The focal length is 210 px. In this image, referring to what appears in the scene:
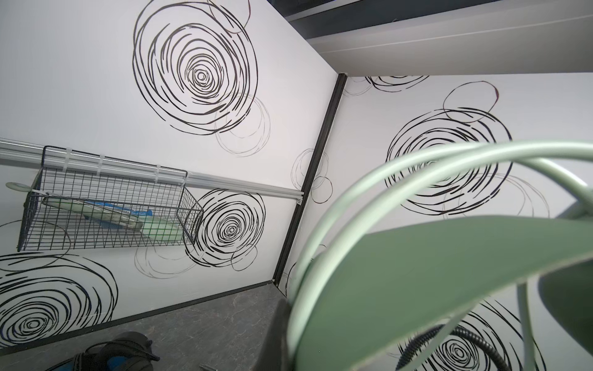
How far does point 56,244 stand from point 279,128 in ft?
2.198

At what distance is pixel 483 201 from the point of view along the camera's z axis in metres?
0.557

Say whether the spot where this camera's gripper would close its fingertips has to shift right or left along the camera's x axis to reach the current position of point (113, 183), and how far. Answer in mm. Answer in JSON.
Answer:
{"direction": "left", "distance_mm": 427}

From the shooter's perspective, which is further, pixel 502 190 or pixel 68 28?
pixel 502 190

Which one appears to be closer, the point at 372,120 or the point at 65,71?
the point at 65,71

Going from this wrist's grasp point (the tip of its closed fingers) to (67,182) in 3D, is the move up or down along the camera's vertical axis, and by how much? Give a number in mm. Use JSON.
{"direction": "up", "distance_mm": 63}

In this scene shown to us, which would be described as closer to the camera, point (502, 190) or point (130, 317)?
point (502, 190)

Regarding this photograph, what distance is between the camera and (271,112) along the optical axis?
0.739 meters

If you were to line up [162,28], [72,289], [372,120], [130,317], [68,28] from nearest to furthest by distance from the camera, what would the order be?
[68,28] → [162,28] → [72,289] → [130,317] → [372,120]

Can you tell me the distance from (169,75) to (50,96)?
22.1 cm

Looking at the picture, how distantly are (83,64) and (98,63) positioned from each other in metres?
0.023

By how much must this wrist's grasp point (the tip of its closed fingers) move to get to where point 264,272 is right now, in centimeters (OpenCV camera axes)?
(-14.1, 31.8, 88.2)

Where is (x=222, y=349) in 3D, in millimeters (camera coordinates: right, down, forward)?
(-209, 439, 603)

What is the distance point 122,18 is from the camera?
0.432m

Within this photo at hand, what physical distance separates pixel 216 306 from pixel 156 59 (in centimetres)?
72.5

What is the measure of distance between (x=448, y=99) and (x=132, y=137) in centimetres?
89.3

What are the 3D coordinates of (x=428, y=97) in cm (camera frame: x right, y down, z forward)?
(44.0, -28.0, 68.0)

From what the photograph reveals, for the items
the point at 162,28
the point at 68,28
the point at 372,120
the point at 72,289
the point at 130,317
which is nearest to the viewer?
the point at 68,28

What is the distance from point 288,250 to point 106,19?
91.3cm

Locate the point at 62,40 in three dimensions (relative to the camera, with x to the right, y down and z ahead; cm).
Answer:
(-43.9, -26.3, 39.3)

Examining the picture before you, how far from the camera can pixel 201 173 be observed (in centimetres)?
62.5

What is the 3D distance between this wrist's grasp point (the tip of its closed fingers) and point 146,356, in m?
0.546

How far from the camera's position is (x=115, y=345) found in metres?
0.437

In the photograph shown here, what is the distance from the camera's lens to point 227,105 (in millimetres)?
628

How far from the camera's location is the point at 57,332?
523 mm

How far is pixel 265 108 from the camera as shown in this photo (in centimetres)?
71.8

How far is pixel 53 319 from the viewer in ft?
1.687
